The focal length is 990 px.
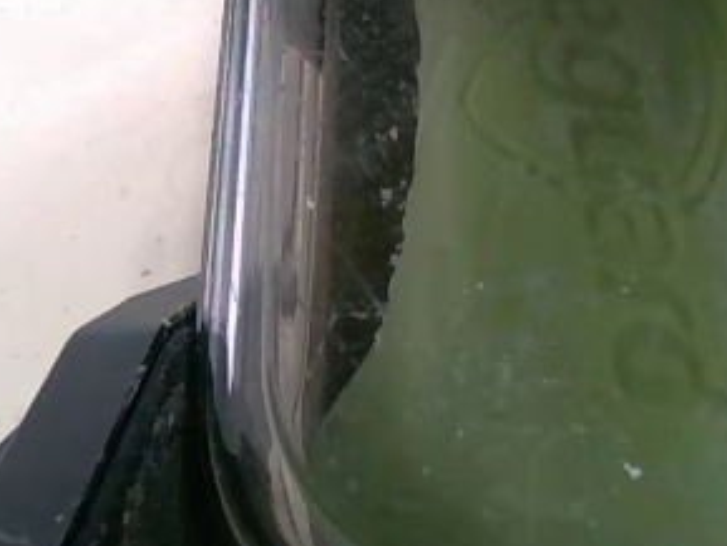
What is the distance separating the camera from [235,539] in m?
0.077

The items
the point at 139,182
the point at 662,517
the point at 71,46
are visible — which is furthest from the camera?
the point at 71,46

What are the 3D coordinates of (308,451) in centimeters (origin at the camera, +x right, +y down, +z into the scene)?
(-0.4, 1.3, 7.5)

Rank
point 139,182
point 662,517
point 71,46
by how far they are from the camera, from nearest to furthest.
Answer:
point 662,517 < point 139,182 < point 71,46

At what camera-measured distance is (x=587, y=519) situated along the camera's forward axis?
0.223ft

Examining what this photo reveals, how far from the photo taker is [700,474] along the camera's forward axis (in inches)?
2.62

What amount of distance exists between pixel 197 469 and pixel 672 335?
38mm

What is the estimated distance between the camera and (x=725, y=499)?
0.066 m

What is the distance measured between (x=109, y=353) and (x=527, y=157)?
3.4cm

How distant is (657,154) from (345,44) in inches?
1.07

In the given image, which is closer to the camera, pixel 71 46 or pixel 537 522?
pixel 537 522

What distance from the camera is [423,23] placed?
0.254ft

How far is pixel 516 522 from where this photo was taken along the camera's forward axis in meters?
0.069

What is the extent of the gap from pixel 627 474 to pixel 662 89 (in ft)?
0.092

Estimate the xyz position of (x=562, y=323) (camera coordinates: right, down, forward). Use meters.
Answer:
(0.014, 0.004, 0.071)

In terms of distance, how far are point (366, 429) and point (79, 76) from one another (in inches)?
8.40

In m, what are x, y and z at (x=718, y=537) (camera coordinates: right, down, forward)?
(0.024, 0.018, 0.065)

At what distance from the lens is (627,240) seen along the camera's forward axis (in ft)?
0.231

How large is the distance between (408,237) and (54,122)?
0.200 meters

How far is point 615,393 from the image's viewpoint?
69mm

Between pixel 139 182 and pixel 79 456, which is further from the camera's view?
pixel 139 182

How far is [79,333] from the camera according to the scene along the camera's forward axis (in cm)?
8.0

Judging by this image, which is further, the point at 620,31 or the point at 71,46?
the point at 71,46
